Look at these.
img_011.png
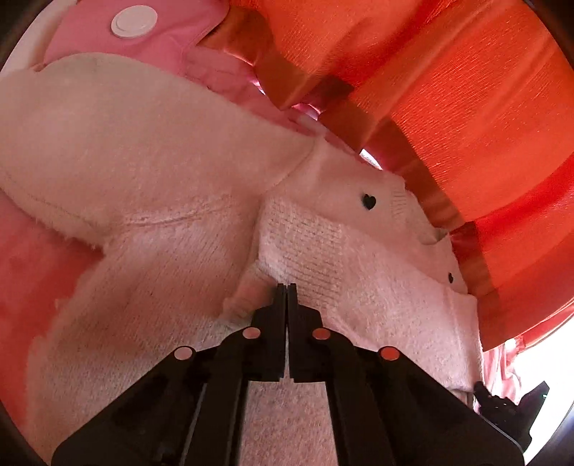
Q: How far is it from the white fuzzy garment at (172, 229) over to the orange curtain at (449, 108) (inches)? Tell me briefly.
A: Around 13.1 in, point to point.
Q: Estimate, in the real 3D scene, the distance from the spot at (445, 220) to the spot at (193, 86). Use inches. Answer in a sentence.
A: The distance is about 16.7 in.
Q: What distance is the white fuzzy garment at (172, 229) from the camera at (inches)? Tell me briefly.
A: Roughly 4.4 in.
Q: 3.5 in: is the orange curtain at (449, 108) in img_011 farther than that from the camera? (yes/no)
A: Yes
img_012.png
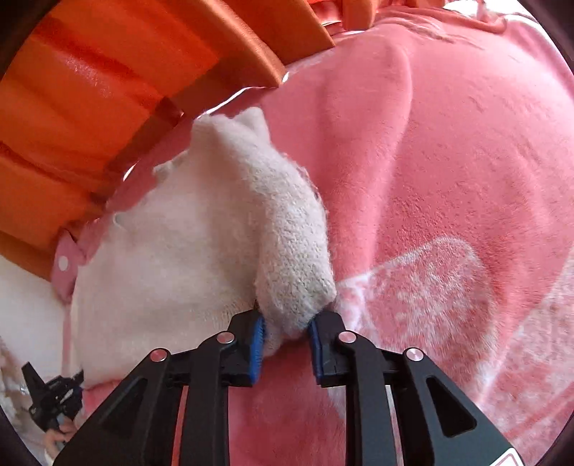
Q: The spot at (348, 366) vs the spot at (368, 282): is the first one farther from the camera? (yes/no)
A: No
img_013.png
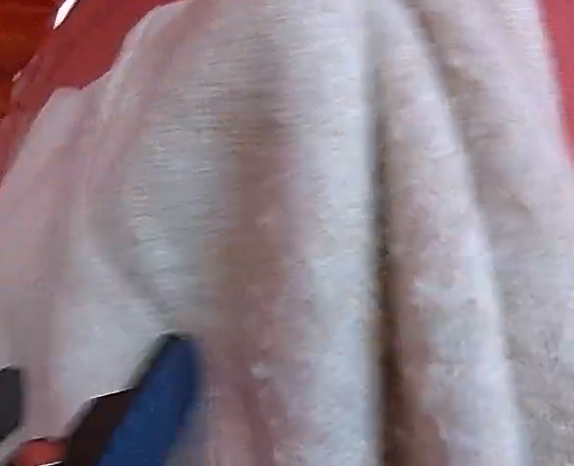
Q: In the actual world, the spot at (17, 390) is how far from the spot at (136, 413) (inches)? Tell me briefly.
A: About 2.2 in apart.
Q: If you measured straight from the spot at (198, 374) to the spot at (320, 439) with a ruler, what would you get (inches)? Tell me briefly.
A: 1.4 in
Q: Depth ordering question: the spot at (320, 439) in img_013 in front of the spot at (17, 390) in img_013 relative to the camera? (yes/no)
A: Yes
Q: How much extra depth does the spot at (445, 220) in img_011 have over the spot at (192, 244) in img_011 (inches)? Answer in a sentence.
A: The spot at (445, 220) in img_011 sits 8.1 in further back.
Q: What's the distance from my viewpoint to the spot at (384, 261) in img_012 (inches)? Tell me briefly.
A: Looks like 4.2 in.
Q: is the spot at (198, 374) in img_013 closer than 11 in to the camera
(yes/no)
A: Yes
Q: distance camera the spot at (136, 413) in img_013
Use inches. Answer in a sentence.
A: It's 3.8 in away.
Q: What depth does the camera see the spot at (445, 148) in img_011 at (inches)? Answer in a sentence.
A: I'd say 9.3 in.
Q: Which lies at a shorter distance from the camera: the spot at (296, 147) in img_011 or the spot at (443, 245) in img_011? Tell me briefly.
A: The spot at (296, 147) in img_011.
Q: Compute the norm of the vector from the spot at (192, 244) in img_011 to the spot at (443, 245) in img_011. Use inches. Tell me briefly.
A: Roughly 14.4 in in a straight line.
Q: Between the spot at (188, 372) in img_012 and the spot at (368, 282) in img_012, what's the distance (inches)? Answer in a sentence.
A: I'd say 3.6 in.
